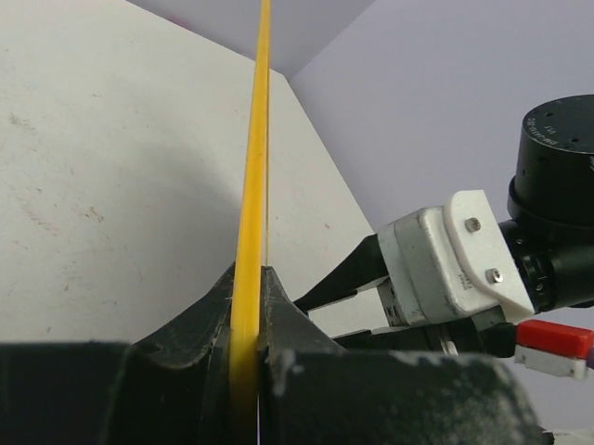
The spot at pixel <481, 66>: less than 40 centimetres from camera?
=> No
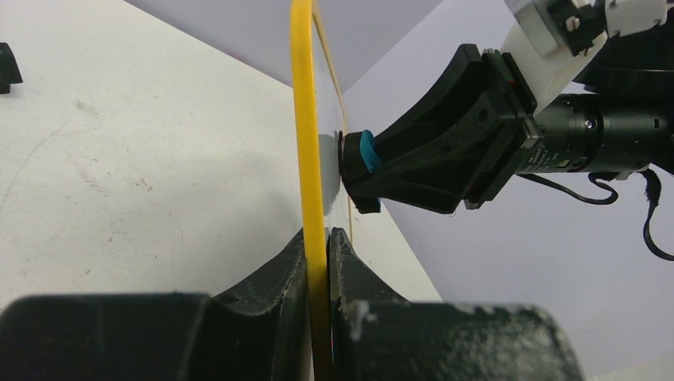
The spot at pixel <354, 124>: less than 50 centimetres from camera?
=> No
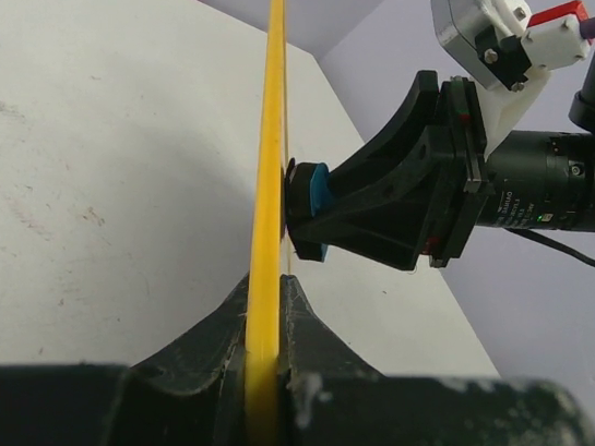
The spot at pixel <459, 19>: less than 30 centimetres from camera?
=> Yes
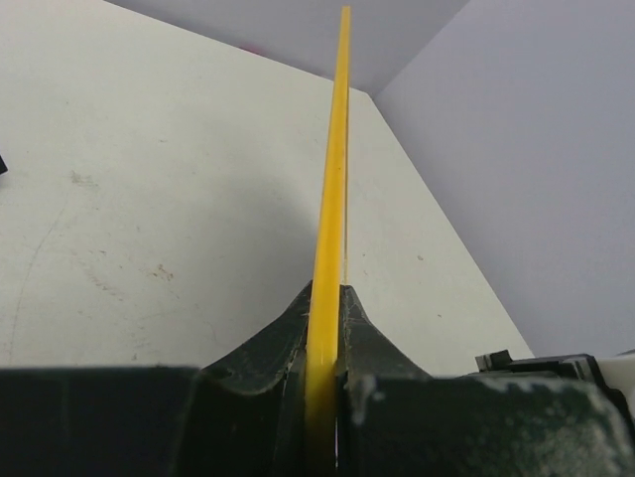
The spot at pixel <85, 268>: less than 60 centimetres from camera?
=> Yes
